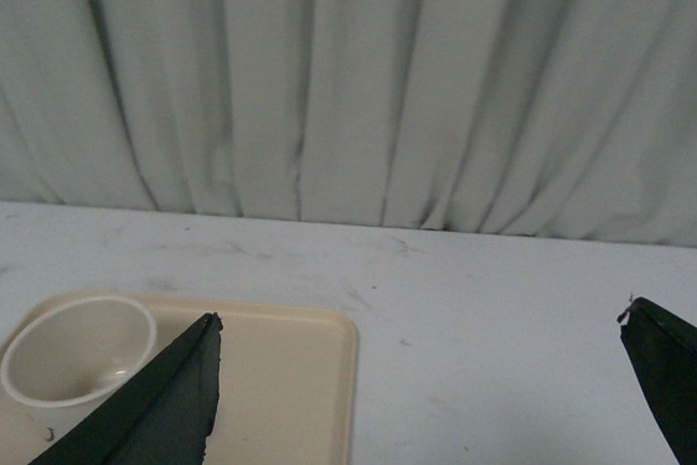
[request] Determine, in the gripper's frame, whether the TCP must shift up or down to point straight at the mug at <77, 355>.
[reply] Down
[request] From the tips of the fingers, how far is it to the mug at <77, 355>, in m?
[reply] Around 0.383 m
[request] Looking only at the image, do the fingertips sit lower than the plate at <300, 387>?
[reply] No
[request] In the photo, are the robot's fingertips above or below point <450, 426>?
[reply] Above
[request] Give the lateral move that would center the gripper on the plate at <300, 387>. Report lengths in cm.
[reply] 6.0 cm left
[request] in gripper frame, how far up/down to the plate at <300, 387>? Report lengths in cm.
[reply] 27.3 cm down
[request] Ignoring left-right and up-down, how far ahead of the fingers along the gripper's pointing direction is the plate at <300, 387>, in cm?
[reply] Around 20.8 cm
